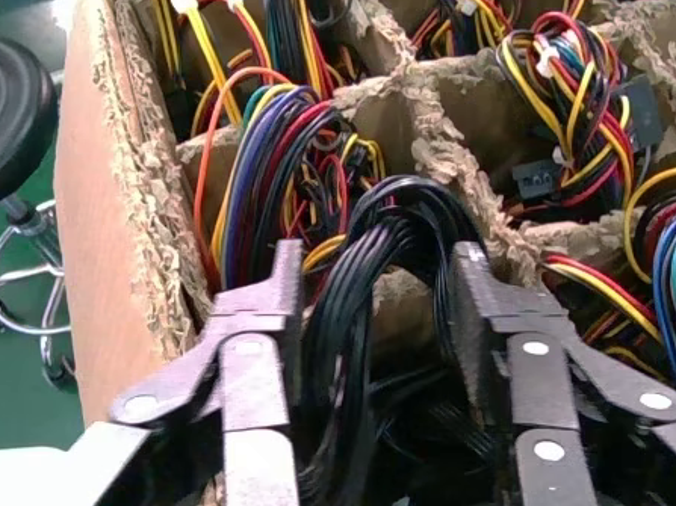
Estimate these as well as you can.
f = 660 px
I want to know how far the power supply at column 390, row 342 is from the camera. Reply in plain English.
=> It's about 0.205 metres away.
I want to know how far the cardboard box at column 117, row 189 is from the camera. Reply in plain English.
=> It's about 0.199 metres away.
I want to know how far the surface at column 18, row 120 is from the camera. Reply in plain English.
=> It's about 0.858 metres away.
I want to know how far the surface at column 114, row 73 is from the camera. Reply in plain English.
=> It's about 0.225 metres away.
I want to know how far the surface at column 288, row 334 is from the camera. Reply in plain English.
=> It's about 0.116 metres away.
